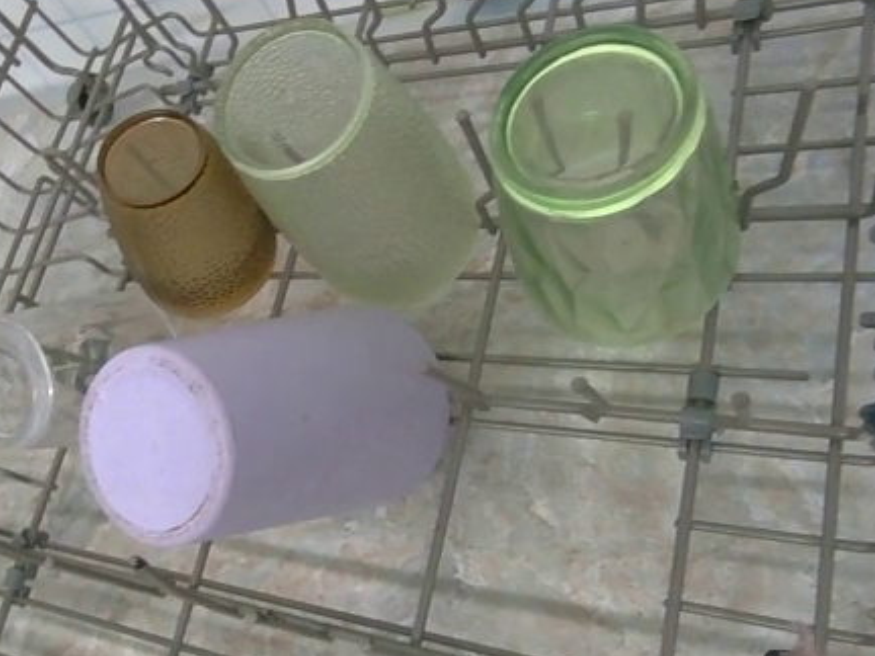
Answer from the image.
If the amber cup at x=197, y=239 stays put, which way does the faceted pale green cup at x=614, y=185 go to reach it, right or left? Left.
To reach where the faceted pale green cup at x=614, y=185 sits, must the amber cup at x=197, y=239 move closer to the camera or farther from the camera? Closer.
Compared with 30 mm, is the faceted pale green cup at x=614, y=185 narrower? No.
